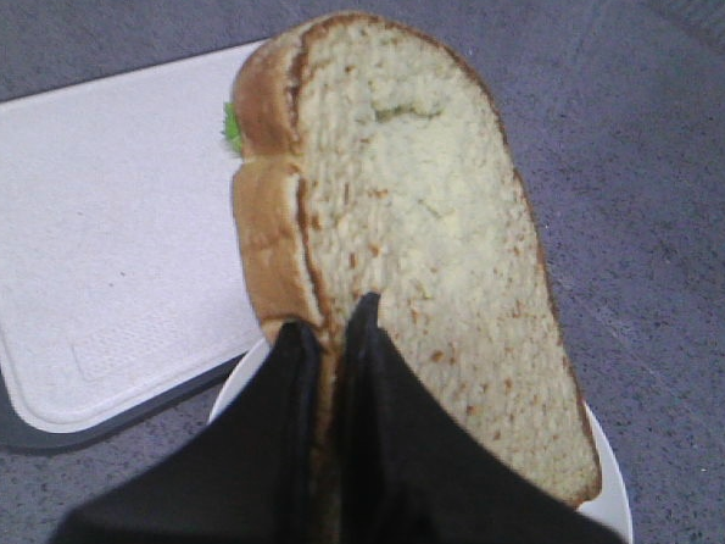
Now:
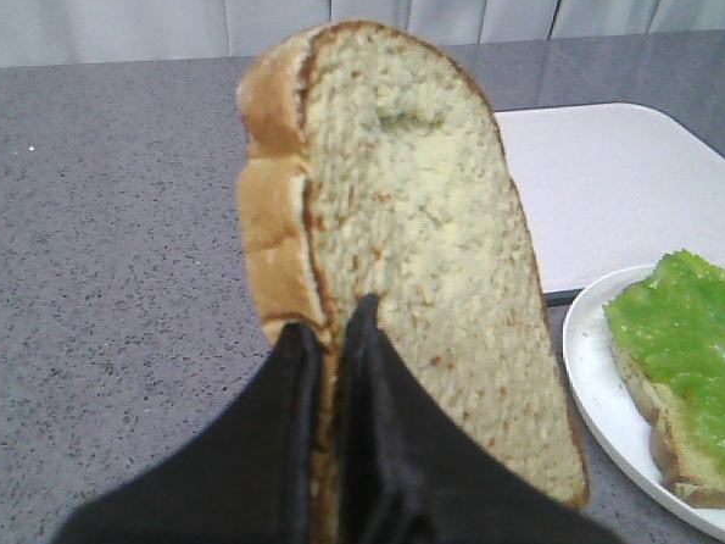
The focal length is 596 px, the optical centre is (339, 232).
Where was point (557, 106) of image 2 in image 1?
[233, 47]
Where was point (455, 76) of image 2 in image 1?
moved
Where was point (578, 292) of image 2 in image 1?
[234, 363]
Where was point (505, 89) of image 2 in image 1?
[169, 26]
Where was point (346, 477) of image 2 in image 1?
on the gripper
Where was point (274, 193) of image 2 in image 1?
moved
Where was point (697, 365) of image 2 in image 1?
hidden
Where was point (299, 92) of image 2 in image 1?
moved
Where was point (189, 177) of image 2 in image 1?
out of view
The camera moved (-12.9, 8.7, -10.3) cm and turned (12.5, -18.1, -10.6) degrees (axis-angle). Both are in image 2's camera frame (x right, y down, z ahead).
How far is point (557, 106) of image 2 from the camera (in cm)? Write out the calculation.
Match in image 1: (233, 47)
Lens distortion: small
Corrected for the turn = (233, 47) rotated by (-12.5, 18.1, 10.6) degrees = (446, 184)
Shift in x = 446 − 557 = -111 px
Pixels from centre = 446 − 339 = 107 px
Depth = (focal length × move right − pixels from centre × move ahead) / shift = (596 × (-12.9) − 107 × (-10.3)) / (-111) = (-7688.4 − (-1102.1)) / (-111) = -6586.3 / (-111) = 59.3 cm
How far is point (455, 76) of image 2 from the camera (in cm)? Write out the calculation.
Match in image 1: it moved, so can't triangulate
Depth ≈ 17.2 cm
